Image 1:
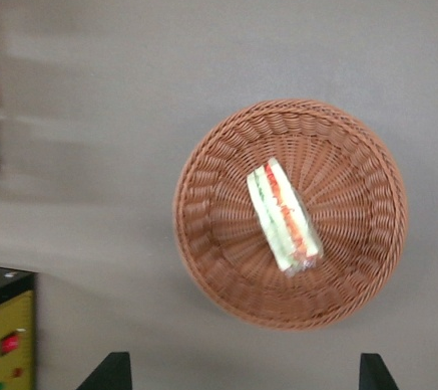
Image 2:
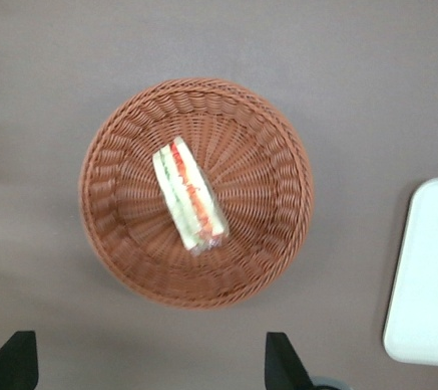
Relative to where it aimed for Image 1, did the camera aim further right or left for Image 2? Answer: right
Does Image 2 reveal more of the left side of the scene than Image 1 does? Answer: no
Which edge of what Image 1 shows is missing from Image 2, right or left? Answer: left
